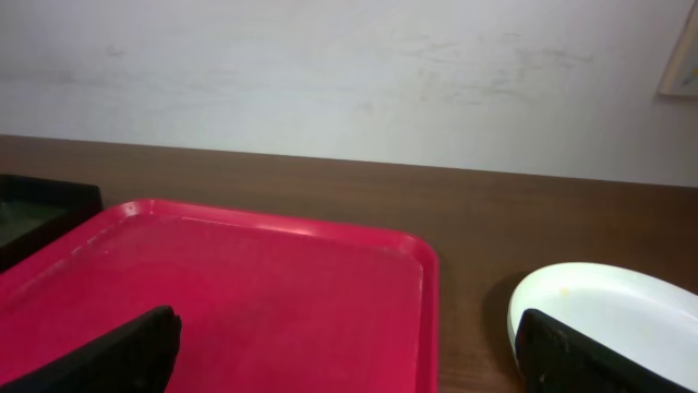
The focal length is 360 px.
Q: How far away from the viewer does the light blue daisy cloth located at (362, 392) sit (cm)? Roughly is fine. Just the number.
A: No light blue daisy cloth in this image
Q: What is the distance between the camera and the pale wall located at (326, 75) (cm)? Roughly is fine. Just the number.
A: 58
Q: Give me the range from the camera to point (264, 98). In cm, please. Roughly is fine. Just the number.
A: 62
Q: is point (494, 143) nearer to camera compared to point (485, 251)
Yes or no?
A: No
